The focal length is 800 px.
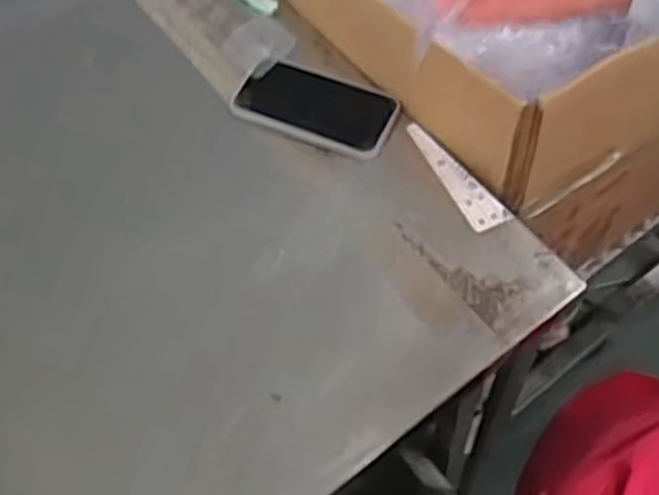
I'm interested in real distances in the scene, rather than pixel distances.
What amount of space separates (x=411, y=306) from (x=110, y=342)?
0.275m

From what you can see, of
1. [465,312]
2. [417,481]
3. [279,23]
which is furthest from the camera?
[417,481]

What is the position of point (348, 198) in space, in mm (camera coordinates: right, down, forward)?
(17, -42, 688)

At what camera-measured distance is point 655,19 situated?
1.466 ft

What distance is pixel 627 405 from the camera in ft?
2.353

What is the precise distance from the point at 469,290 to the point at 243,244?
0.694ft

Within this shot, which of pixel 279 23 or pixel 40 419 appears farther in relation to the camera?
pixel 279 23

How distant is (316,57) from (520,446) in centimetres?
81.5

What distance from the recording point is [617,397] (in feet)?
2.421

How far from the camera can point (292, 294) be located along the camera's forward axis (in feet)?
2.168

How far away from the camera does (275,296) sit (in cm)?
66.4

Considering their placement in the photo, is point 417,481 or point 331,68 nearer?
point 331,68

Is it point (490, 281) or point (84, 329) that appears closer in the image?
point (490, 281)

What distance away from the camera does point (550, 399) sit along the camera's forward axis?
1.344 m

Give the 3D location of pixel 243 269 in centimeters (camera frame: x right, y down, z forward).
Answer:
(-7.6, 1.9, 71.9)

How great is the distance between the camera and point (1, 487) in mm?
651

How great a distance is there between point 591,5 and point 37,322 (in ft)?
1.758

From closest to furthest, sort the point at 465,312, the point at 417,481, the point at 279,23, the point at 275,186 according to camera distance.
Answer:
the point at 465,312 → the point at 275,186 → the point at 279,23 → the point at 417,481

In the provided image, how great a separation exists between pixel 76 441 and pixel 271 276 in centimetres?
20.7

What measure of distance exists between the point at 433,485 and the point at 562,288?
735 mm

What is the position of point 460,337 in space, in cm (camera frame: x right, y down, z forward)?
(10.3, 7.0, 62.8)

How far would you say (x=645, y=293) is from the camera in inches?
58.36

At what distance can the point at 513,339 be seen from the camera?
2.025ft
